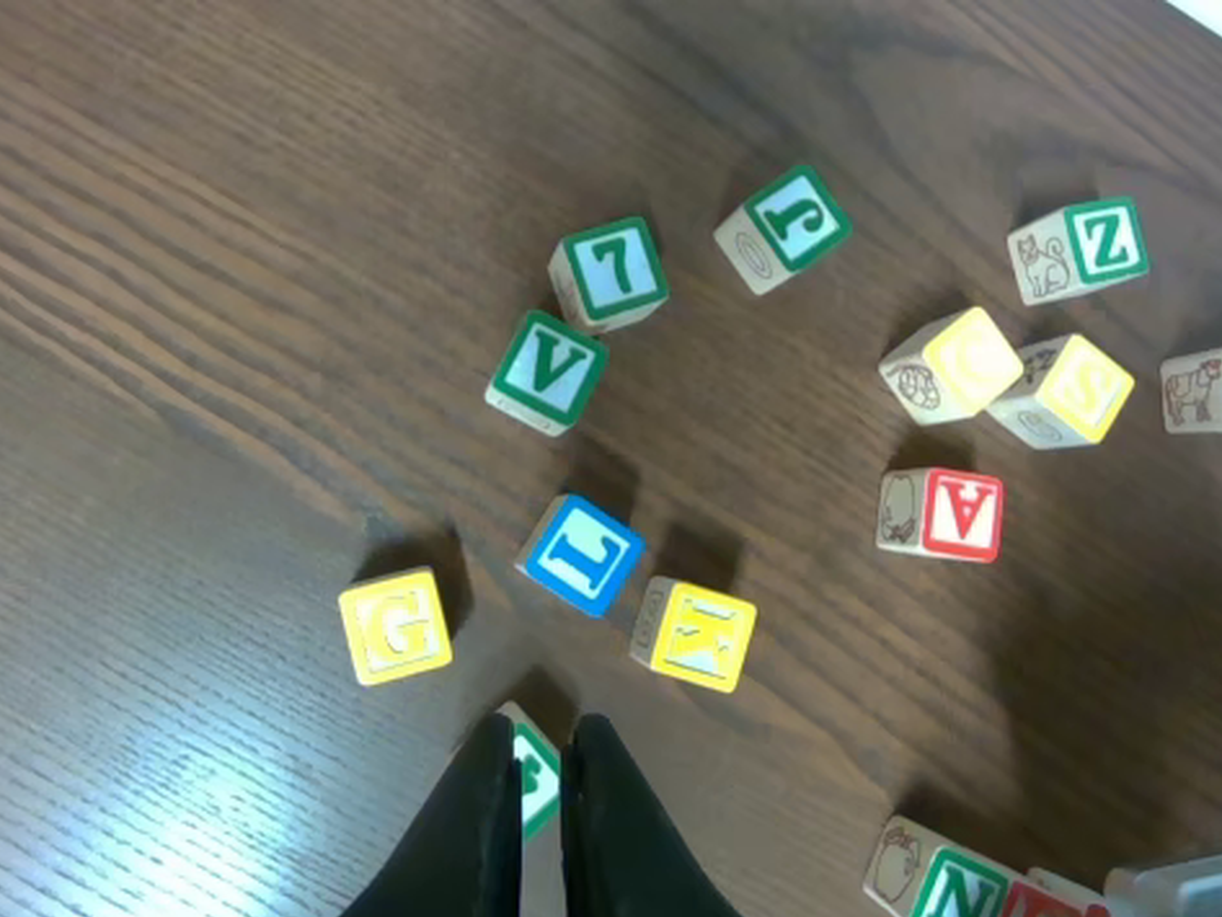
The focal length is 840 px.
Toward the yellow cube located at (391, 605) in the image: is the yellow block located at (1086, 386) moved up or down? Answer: down
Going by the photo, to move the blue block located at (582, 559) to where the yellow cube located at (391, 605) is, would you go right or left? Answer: left
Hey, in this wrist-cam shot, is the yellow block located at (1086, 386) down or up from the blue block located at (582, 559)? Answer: up
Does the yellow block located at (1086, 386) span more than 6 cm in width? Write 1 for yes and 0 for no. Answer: 0
